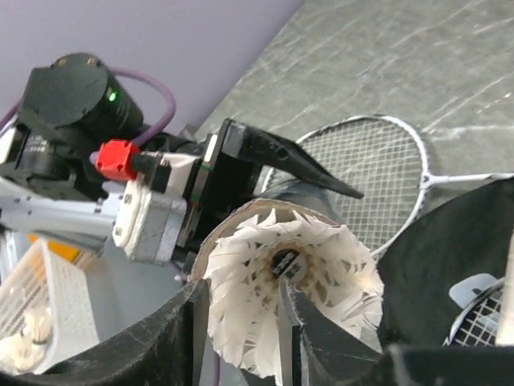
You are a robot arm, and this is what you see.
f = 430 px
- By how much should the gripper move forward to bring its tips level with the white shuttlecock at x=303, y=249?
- 22 millimetres.
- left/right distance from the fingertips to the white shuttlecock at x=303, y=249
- Right by 22 millimetres.
